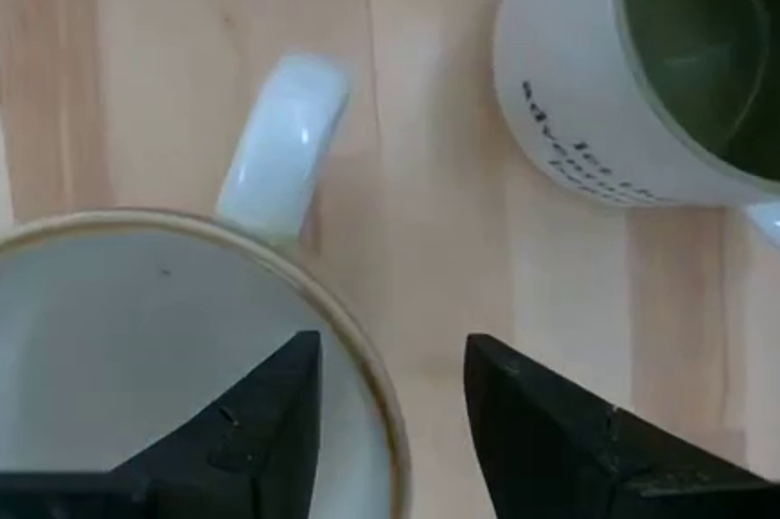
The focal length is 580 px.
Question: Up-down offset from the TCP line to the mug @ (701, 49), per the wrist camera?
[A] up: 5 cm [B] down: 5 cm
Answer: A

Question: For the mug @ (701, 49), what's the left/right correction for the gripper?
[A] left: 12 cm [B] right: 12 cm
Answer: B

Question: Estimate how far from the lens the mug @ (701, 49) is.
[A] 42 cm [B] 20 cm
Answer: B

